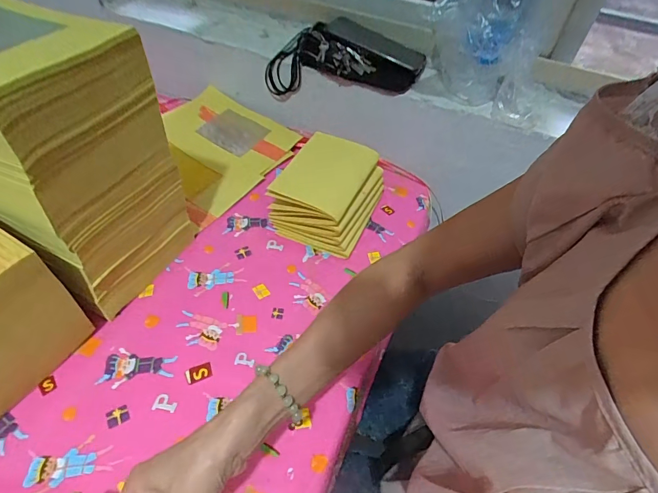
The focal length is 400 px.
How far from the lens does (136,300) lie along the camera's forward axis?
0.507 meters

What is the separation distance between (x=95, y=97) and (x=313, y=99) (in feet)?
1.552

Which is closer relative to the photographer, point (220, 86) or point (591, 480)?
point (591, 480)

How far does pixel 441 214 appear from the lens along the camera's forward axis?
705mm

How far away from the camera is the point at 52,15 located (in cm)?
40.6

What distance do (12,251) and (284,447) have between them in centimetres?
31.2

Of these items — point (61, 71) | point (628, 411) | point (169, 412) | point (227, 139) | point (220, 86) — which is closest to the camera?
point (628, 411)

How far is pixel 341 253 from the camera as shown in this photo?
0.570 meters

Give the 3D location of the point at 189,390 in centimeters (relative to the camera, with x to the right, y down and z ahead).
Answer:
(-15.3, 15.8, 44.1)

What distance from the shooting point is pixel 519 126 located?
0.597 metres

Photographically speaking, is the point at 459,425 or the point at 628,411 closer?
the point at 628,411

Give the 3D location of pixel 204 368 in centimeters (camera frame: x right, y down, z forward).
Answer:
(-14.1, 13.8, 45.6)

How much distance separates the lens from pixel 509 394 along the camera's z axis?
282mm

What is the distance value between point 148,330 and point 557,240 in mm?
440

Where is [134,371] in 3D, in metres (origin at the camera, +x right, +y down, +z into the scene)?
(-0.218, 0.140, 0.450)

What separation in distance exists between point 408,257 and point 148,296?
334 mm

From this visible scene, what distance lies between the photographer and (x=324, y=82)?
69.4 centimetres

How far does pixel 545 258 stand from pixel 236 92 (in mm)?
713

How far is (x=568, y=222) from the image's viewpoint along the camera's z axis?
0.263m

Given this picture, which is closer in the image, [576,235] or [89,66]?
[576,235]

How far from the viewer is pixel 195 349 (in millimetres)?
472

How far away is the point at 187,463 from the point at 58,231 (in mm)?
241

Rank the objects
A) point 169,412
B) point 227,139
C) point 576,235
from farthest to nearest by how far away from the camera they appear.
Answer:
point 227,139 → point 169,412 → point 576,235
